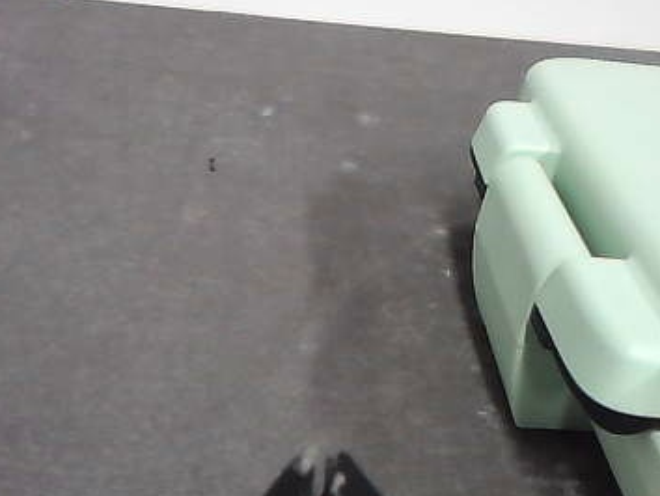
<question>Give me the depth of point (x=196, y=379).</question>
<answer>12.1 in from the camera.</answer>
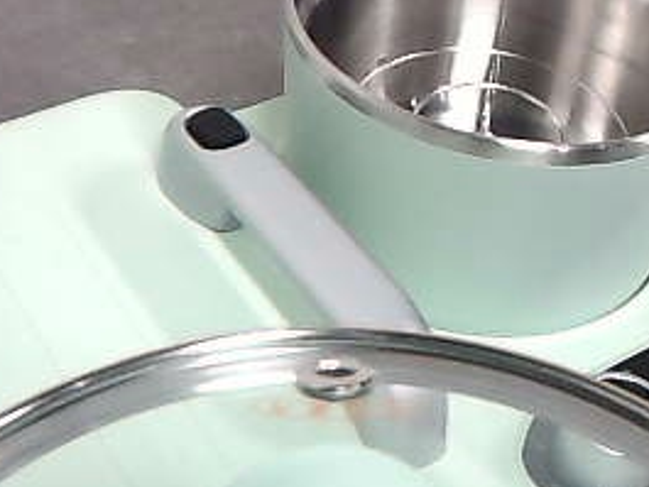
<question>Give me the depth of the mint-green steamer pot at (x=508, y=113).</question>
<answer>17.9 in from the camera.</answer>
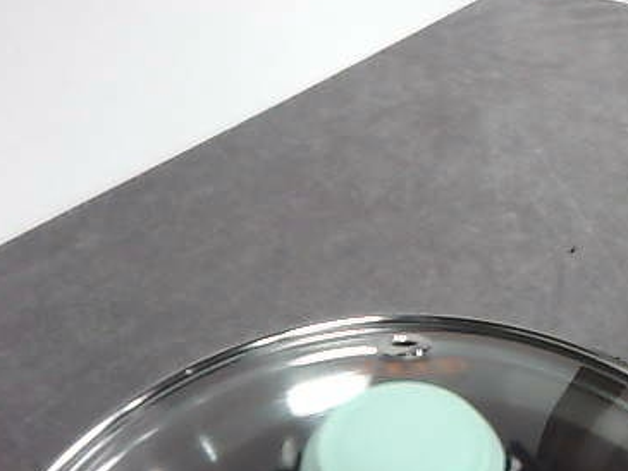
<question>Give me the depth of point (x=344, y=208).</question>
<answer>19.8 in from the camera.</answer>
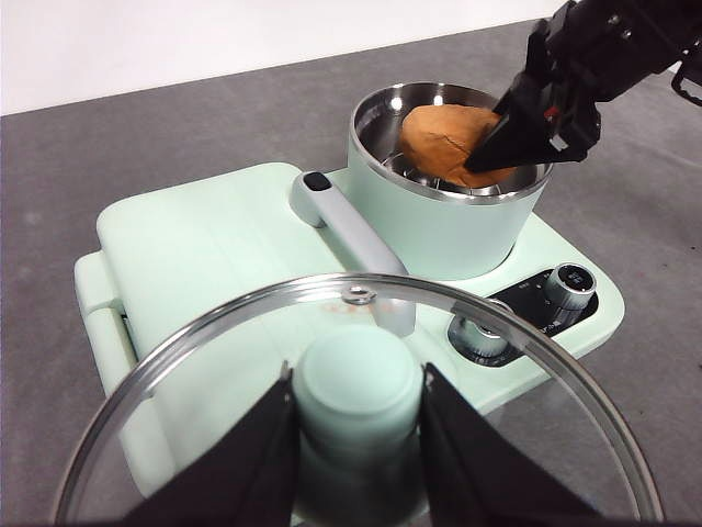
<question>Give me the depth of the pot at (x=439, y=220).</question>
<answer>13.6 in from the camera.</answer>
